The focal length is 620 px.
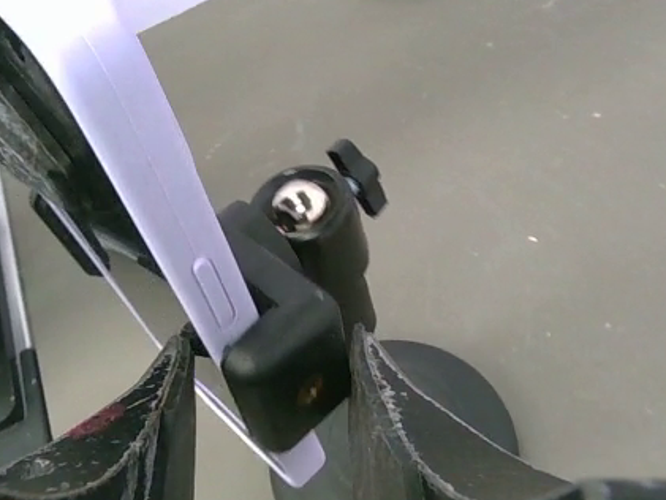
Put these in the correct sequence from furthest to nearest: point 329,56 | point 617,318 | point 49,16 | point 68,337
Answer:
1. point 329,56
2. point 68,337
3. point 617,318
4. point 49,16

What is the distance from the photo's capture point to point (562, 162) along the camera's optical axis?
0.379 m

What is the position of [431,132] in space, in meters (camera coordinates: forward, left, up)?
(0.417, -0.065, 0.078)

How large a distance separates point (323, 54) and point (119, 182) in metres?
0.439

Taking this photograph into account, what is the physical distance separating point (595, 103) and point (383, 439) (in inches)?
14.60

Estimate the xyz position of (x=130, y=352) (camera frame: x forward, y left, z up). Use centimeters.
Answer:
(35.5, 11.8, -6.0)

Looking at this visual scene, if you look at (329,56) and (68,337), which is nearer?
(68,337)

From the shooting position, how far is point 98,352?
1.177ft

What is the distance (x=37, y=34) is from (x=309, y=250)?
9.0cm

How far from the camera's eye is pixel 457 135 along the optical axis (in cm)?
41.1

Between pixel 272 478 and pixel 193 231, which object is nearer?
pixel 193 231

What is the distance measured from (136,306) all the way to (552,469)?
0.247 meters

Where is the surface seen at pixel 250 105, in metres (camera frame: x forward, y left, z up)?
(0.476, 0.063, 0.111)

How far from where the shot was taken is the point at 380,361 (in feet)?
0.405

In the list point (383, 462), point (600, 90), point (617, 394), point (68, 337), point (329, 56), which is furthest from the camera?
point (329, 56)

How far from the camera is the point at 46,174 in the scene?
100mm

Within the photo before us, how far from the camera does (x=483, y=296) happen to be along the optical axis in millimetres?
332

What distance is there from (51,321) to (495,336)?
0.267 metres

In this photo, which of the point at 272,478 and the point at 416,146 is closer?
the point at 272,478

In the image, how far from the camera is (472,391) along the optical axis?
0.286 metres

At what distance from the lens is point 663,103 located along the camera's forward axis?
0.392m

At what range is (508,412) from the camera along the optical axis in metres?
0.280

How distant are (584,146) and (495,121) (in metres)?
0.058
